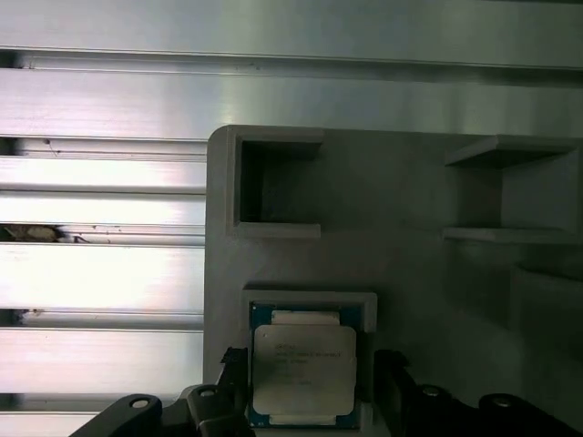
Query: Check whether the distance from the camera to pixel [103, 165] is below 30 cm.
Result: Yes
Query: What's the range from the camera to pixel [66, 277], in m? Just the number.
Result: 0.167
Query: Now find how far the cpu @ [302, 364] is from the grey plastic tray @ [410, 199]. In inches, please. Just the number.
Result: 3.4
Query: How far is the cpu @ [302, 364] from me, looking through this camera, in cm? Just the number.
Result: 14.9
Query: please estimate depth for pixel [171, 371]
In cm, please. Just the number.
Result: 16.9
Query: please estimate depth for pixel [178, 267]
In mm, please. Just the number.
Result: 168
